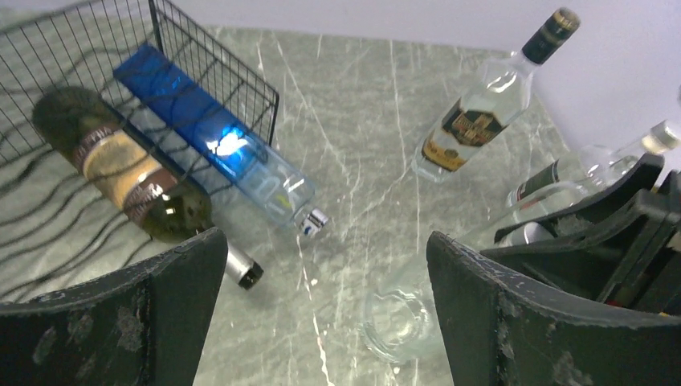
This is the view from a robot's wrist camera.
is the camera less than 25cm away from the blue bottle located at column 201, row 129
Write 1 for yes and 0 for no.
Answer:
0
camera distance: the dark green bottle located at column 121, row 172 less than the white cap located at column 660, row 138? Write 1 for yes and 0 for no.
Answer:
1
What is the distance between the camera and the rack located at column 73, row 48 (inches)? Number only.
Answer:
18.8
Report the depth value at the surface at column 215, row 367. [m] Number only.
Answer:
0.356
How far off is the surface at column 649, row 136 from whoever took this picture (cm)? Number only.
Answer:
40.9
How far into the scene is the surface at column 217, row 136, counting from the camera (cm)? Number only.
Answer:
39.5
